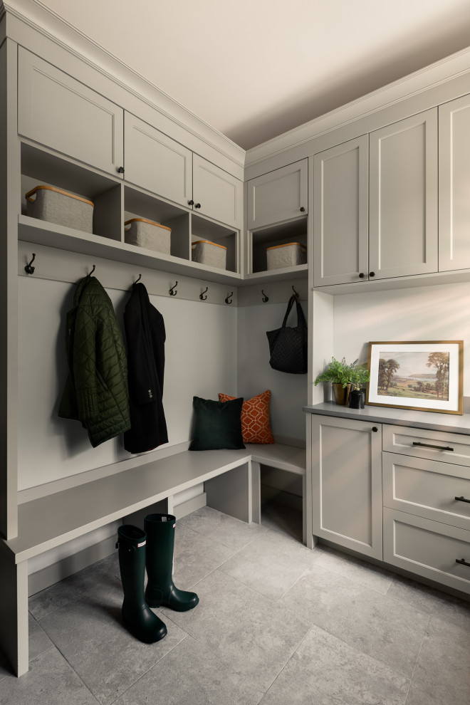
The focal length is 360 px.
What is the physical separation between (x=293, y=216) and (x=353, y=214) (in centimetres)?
42

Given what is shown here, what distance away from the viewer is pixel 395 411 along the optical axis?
2131 millimetres

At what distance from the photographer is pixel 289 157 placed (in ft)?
7.91

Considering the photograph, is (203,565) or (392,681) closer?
(392,681)

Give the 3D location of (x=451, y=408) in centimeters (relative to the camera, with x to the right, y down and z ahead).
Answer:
(121, 31, 203)

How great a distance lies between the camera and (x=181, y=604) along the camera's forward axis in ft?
5.70

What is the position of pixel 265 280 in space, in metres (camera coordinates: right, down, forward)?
(0.24, -0.56, 2.83)

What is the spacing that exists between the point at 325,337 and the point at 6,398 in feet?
6.08

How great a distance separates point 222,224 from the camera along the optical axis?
2.53m

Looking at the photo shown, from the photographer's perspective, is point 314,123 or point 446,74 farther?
point 314,123

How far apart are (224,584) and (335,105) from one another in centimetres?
291

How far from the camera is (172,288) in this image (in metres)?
2.53

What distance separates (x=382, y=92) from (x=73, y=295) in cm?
201

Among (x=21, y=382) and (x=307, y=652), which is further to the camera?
(x=21, y=382)

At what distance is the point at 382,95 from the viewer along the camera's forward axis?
1.98m

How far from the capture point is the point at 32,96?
1.56m

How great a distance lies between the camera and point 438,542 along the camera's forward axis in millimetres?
1801

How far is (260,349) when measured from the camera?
3.00 meters

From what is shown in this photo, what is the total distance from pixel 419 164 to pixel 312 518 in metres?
2.09

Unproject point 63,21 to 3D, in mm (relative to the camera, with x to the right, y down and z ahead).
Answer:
(-726, -1399, 1536)

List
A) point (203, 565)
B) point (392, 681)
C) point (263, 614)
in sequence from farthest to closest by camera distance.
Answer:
1. point (203, 565)
2. point (263, 614)
3. point (392, 681)

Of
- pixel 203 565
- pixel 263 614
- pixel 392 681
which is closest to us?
pixel 392 681

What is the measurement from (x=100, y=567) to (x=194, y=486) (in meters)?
0.84
